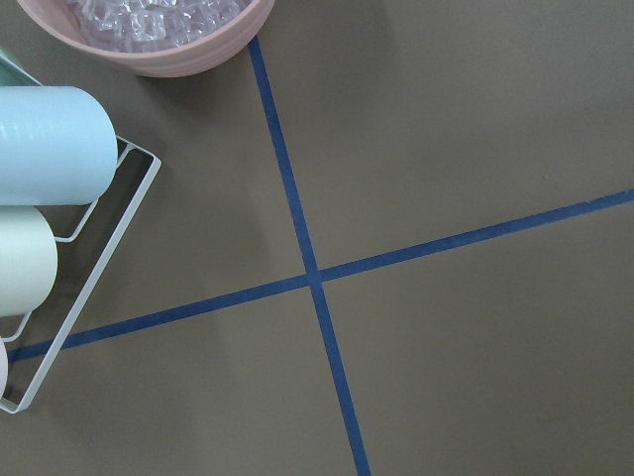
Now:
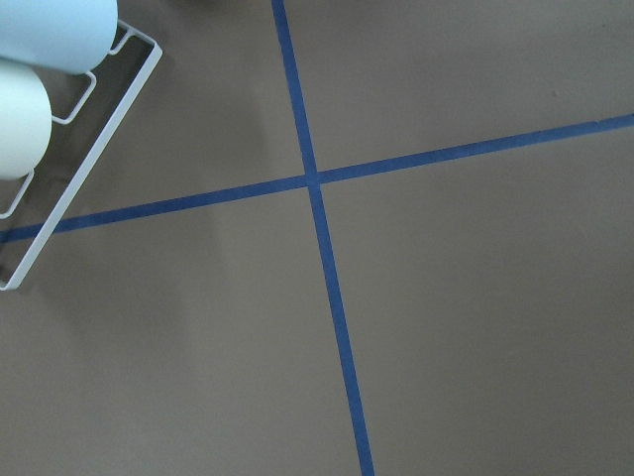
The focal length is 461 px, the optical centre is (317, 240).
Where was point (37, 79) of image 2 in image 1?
[41, 221]
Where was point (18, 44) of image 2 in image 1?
[23, 196]
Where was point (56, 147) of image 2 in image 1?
[61, 263]
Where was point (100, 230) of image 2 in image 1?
[107, 343]
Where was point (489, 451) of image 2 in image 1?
out of view
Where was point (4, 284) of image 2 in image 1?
[15, 405]
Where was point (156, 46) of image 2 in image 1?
[155, 158]
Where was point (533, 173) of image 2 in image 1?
[531, 256]
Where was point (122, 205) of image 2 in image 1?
[128, 317]
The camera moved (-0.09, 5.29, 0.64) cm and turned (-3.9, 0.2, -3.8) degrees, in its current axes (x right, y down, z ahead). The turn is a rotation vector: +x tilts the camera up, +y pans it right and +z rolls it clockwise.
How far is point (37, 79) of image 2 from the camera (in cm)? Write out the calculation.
Match in image 1: (41, 221)
Lens distortion: small
Corrected for the turn = (41, 221) rotated by (3.9, -0.2, 3.8) degrees = (40, 171)
Disparity in y = 171 − 79 = 92 px
Pixels from centre = 171 − 240 = -69 px
Depth = (focal length × move down − pixels from centre × move ahead) / disparity = (461 × 5.29 − (-69) × 0.64) / 92 = (2438.69 − (-44.16)) / 92 = 2482.85 / 92 = 27.0 cm
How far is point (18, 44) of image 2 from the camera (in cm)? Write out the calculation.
Match in image 1: (23, 196)
Lens distortion: small
Corrected for the turn = (23, 196) rotated by (3.9, -0.2, 3.8) degrees = (22, 144)
Disparity in y = 144 − 44 = 100 px
Pixels from centre = 144 − 240 = -96 px
Depth = (focal length × move down − pixels from centre × move ahead) / disparity = (461 × 5.29 − (-96) × 0.64) / 100 = (2438.69 − (-61.44)) / 100 = 2500.13 / 100 = 25.0 cm
